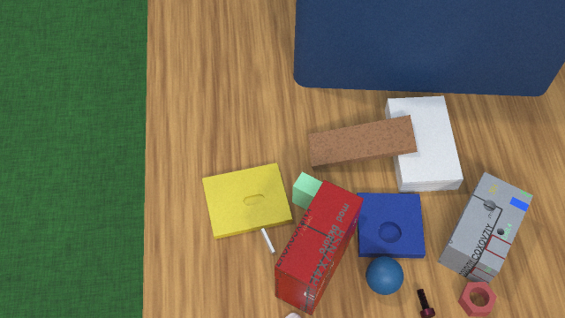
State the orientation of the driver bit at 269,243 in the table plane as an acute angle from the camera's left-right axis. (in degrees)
65
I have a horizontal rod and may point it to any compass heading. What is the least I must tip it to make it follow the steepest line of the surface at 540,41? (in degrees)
90
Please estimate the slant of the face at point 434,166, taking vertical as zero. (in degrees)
90
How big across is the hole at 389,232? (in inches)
1
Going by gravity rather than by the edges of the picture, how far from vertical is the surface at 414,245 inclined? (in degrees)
90
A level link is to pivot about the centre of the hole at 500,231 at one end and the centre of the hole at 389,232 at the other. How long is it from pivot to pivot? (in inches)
4
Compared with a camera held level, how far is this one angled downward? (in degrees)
60
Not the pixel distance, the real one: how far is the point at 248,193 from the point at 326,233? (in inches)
6
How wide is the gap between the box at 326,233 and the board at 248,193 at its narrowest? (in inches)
1
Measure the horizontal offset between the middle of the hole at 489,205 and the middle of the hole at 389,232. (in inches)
4
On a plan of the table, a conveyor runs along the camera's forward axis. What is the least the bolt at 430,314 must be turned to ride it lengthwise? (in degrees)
13
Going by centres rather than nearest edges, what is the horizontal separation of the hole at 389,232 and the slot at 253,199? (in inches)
6
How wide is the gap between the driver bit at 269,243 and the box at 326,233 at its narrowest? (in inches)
1
